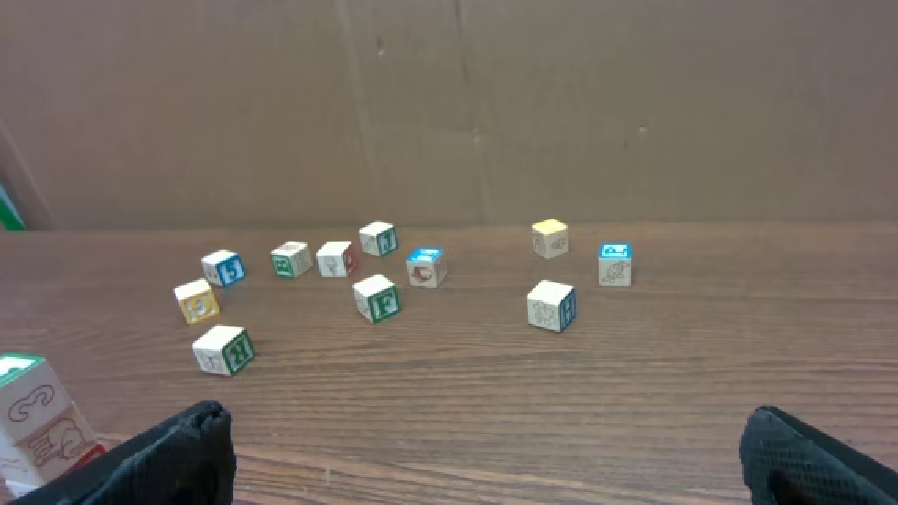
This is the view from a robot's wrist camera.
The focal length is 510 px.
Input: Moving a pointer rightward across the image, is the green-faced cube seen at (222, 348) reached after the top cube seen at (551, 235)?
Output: no
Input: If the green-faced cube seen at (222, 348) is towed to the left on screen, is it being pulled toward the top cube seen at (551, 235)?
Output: no
